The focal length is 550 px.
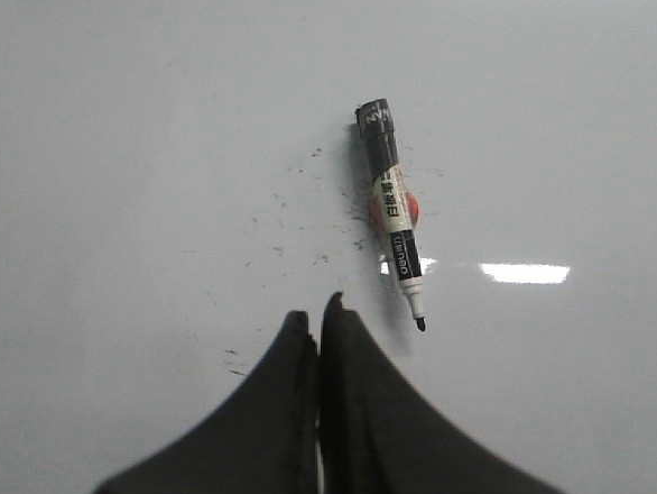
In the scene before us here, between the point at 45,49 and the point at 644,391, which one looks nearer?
the point at 644,391

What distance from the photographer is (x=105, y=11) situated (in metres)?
0.370

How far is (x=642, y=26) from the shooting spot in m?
0.352

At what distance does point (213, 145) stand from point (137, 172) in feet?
0.173

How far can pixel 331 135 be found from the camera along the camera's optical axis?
1.169ft

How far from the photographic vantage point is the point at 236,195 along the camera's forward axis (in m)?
0.355

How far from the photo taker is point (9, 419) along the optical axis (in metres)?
0.346

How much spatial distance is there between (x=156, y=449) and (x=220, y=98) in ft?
0.737

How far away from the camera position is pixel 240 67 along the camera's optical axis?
36.3cm

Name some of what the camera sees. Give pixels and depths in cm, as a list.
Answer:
- black-and-white marker (391, 222): 32.5 cm

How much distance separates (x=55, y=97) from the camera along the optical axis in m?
0.366

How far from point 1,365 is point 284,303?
0.595 ft

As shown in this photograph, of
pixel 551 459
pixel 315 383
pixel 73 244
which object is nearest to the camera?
pixel 315 383

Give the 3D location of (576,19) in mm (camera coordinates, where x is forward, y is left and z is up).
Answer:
(355, -161, 147)

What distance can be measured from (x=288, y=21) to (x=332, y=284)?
0.584 feet

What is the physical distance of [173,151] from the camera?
14.16 inches

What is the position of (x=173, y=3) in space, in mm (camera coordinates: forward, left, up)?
(368, 105, 165)

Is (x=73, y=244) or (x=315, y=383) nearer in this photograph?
(x=315, y=383)
